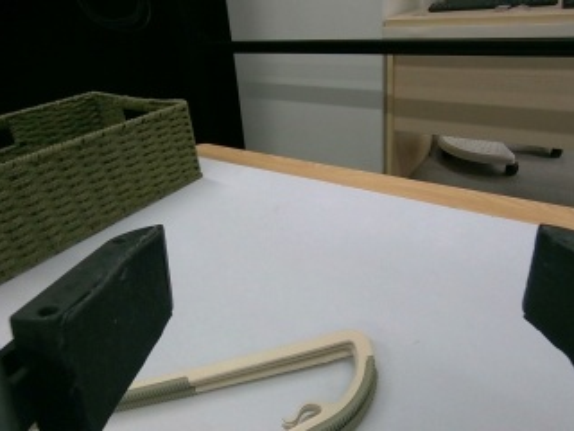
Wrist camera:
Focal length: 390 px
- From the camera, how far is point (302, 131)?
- 180.7 centimeters, roughly.
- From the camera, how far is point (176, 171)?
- 59.2 centimeters, roughly.
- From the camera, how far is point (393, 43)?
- 111.9 centimeters, roughly.
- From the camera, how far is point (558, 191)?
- 158.3 centimeters, roughly.
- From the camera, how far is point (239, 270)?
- 41.1 centimeters, roughly.
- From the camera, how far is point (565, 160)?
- 181.8 centimeters, roughly.
